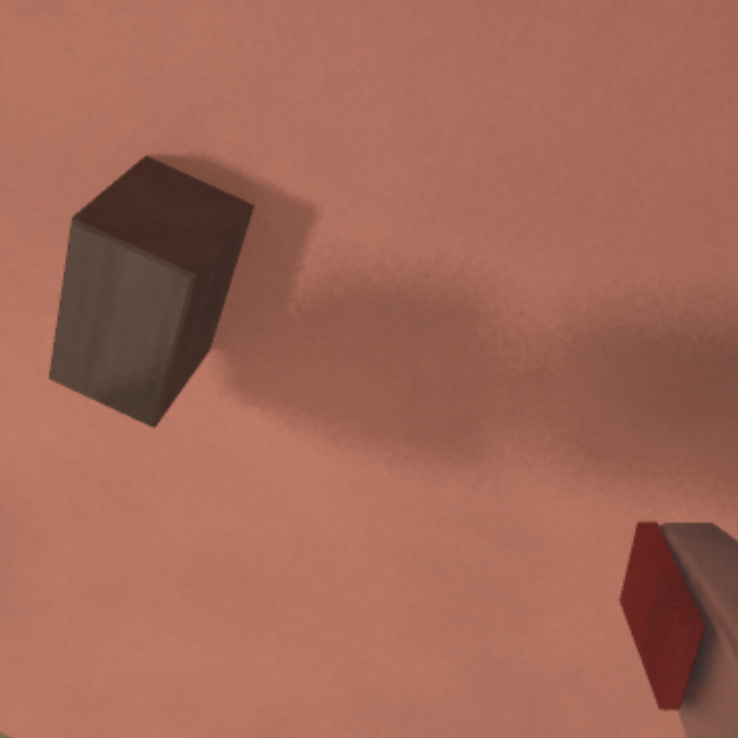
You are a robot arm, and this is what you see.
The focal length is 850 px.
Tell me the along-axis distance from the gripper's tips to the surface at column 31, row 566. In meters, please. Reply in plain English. The surface at column 31, row 566 lies ahead of the gripper tips, along the gripper axis, by 0.062 m.
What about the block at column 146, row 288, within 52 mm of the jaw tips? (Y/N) Y
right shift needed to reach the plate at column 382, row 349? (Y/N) Y
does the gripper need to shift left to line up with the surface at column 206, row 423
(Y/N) Y
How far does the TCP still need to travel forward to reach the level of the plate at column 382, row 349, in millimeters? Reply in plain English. Along the tool axis, the plate at column 382, row 349 sits beyond the tool tip by 37 mm.
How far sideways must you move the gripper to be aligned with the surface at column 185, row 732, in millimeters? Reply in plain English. Relative to the jaws, the side-to-side position of the surface at column 185, row 732 is 30 mm left.
